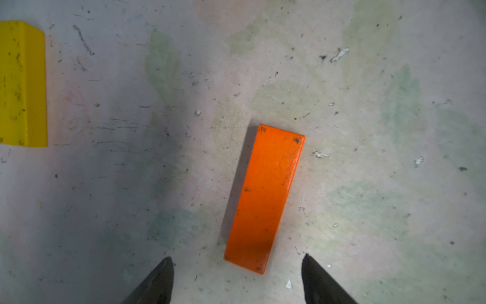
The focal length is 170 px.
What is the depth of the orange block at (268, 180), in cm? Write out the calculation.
True span ≈ 8.5 cm
Opposite edges: (245, 267), (282, 130)
Apparent span = sqrt((282 - 245)^2 + (267 - 130)^2) = 142 px
Distance = focal length * true span / apparent span = 170 * 8.5 / 142 = 10.2 cm
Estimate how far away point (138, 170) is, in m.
0.132
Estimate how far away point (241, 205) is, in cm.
10.8
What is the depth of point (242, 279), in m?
0.127
